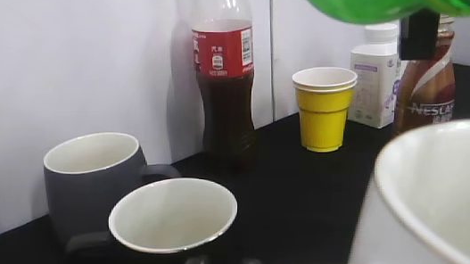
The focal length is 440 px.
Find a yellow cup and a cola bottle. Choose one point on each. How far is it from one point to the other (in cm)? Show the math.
Yellow cup: pixel (322, 108), depth ≈ 48.5 cm
Cola bottle: pixel (222, 73), depth ≈ 43.6 cm
Difference across the image ≈ 11.5 cm
Depth difference = 48.5 - 43.6 = 4.9 cm
Total distance = √(difference across the image² + depth difference²) = √(11.5² + 4.9²) = 12.5 cm
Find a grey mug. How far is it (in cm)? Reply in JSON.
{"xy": [93, 184], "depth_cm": 33.4}
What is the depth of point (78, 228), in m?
0.348
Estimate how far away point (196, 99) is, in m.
0.514
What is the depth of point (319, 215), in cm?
39.3
